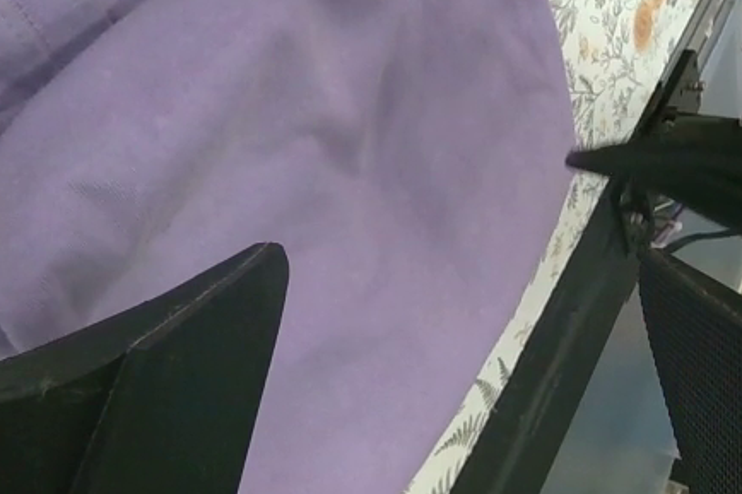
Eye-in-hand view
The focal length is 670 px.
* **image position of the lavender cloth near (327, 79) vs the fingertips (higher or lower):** Higher
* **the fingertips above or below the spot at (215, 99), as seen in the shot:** Below
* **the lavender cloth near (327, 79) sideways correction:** Left: 1.7 in
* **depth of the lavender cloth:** 8.6 in
